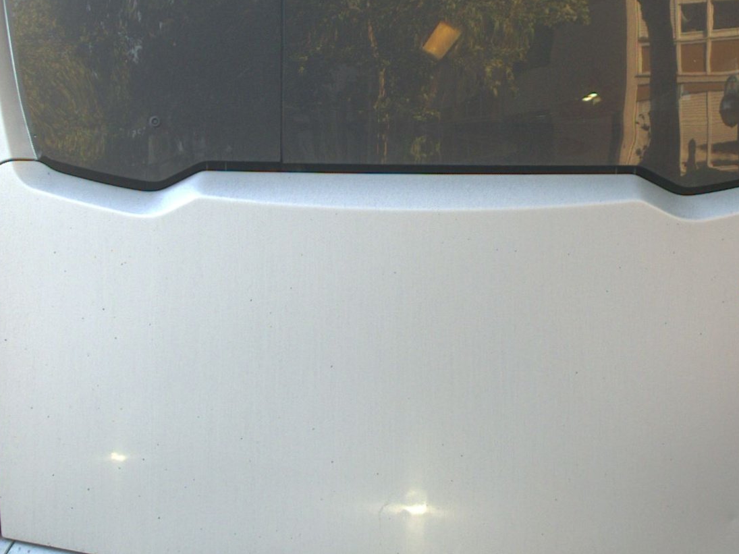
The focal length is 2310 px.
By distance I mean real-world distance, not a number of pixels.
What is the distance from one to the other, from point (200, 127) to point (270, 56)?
10.0 inches

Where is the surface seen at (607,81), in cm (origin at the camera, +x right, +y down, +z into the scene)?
(58, -48, 574)

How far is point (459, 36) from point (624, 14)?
16.1 inches

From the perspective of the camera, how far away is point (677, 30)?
5.73m

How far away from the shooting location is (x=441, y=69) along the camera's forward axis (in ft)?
18.7

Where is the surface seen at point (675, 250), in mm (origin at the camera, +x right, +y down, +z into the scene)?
(753, -65, 5740)

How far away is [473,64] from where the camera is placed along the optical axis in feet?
18.8

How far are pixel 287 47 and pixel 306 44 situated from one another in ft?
0.16

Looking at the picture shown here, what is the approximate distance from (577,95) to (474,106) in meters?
0.25

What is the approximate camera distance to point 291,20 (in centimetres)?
572

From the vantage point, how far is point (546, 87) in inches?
224

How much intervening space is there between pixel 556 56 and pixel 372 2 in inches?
18.9

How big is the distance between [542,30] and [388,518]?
1.25 meters

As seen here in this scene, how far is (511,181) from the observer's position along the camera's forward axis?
18.7ft

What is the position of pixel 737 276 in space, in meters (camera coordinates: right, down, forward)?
(0.91, 0.00, 5.74)

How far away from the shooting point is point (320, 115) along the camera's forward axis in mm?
5708

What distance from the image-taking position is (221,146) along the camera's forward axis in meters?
5.69

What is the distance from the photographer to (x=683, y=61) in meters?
5.73
